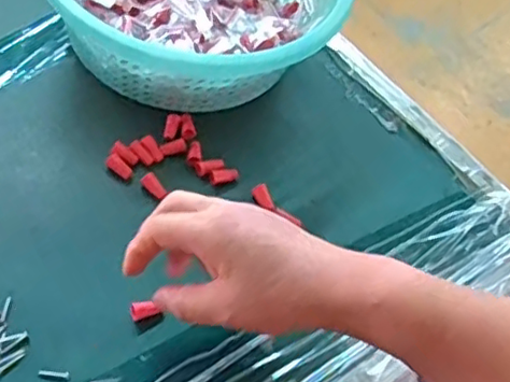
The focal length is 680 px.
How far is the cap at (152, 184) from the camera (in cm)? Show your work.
Edges: (144, 175), (163, 198)
Physical size ≈ 2.4 cm
Size in the image = √((163 − 144)² + (198 − 175)²) = 30 px
Depth = focal length × physical size / size in the image = 680 × 2.4 / 30 = 54.4 cm
